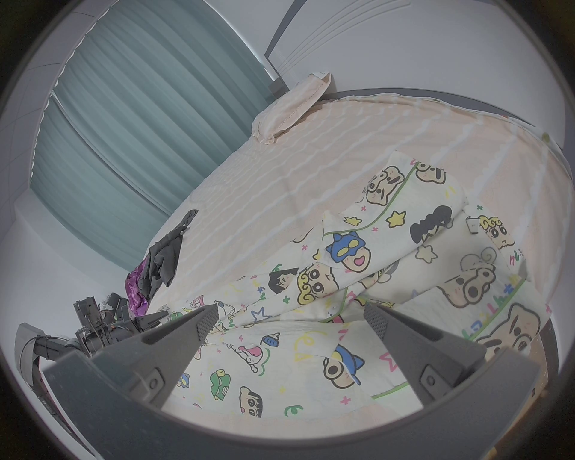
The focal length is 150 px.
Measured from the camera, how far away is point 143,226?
150.6cm

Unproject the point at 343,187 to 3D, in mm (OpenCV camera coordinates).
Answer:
(92, -70, 238)

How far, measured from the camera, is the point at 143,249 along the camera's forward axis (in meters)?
1.675

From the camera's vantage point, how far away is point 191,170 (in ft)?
4.472

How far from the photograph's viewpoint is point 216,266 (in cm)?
31.1

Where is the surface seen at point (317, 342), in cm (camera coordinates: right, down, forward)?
(2.4, 8.7, 10.3)

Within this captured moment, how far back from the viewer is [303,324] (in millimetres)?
130

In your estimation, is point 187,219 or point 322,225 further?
point 187,219

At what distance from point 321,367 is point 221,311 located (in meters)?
0.175

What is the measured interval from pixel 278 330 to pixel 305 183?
0.256 metres

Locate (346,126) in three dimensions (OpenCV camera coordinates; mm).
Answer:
(160, -278, 352)

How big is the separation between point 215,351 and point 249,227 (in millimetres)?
232

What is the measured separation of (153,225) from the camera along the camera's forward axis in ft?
5.078

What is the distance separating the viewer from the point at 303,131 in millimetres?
490

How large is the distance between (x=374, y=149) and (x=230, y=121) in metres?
1.456

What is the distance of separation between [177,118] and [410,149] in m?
1.687

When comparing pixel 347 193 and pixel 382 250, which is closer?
pixel 382 250

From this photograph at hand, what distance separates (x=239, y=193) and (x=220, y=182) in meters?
0.339

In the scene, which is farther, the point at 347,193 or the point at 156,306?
the point at 156,306

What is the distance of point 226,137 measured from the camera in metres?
1.280

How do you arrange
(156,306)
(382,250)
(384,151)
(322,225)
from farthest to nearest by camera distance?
(156,306) → (384,151) → (322,225) → (382,250)

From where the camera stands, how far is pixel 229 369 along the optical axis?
15.0cm

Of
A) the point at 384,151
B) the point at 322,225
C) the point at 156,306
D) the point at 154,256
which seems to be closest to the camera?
the point at 322,225
